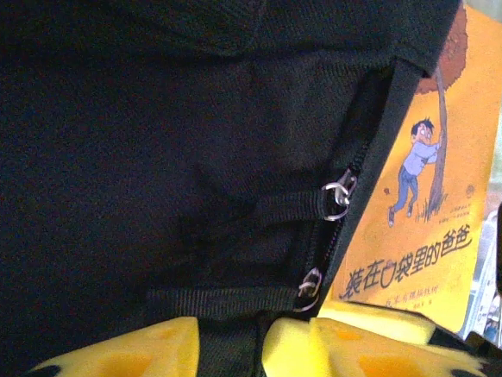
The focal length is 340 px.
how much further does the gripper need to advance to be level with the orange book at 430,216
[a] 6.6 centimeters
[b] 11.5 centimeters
b
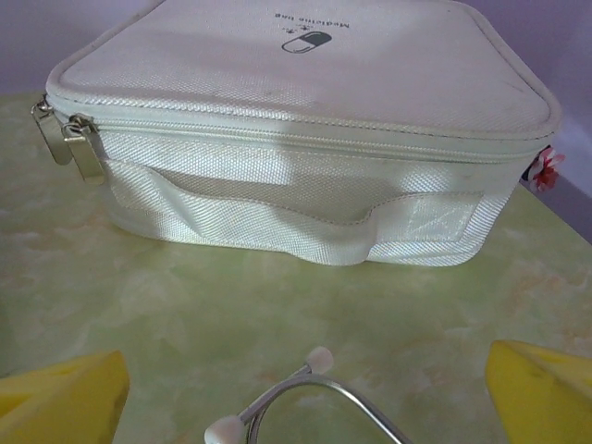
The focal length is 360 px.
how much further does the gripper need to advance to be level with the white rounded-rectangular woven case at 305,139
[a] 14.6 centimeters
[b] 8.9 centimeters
b
